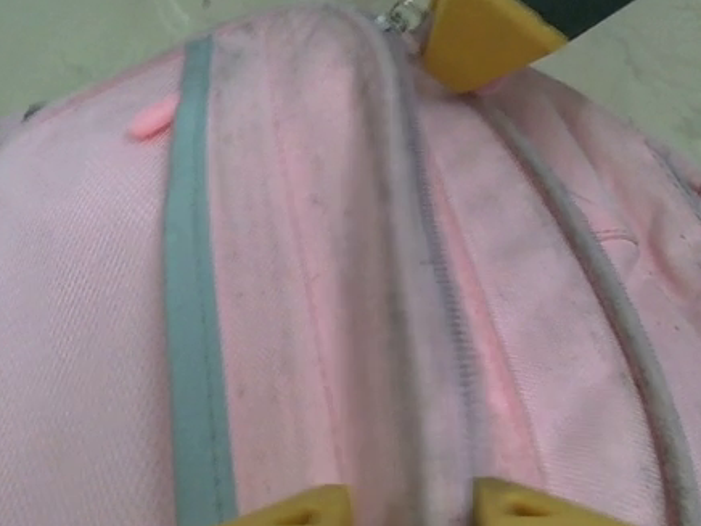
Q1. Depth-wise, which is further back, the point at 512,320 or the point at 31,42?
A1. the point at 31,42

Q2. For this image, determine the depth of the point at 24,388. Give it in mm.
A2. around 147 mm

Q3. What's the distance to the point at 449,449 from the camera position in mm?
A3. around 87 mm

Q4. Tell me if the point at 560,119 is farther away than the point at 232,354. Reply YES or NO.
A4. YES

